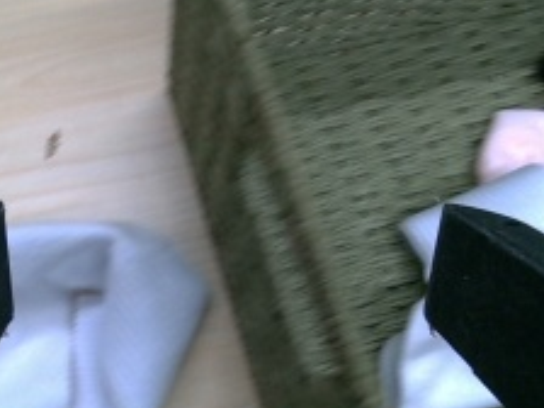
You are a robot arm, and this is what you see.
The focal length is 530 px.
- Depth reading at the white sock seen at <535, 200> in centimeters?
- 26.4 centimeters
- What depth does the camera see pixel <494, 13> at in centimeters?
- 34.5 centimeters
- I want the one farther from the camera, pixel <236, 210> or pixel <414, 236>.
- pixel <414, 236>
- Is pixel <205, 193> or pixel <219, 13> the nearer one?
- pixel <219, 13>
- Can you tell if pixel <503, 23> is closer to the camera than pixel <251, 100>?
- nope
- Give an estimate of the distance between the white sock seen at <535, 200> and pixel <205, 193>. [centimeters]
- 15.2 centimeters
